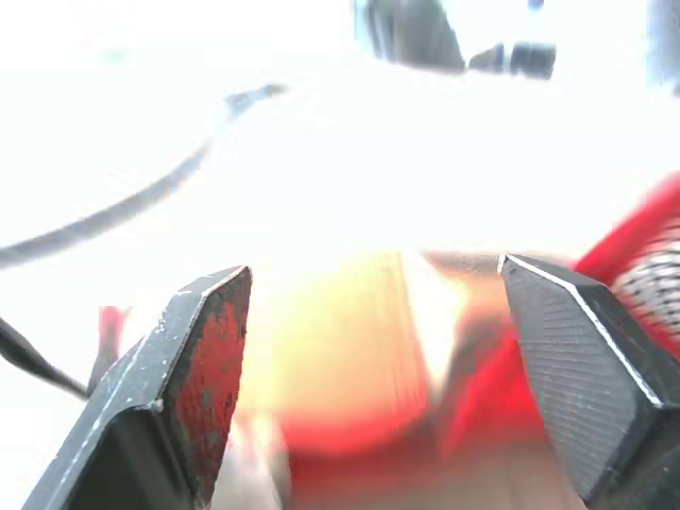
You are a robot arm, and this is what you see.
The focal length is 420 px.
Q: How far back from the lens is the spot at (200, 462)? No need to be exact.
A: 3 inches
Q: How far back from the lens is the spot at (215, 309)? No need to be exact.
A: 3 inches
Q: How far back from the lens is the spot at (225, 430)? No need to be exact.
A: 3 inches
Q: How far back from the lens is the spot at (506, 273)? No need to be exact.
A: 4 inches
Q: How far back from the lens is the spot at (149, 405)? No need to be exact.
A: 2 inches
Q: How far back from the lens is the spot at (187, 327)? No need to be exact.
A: 3 inches
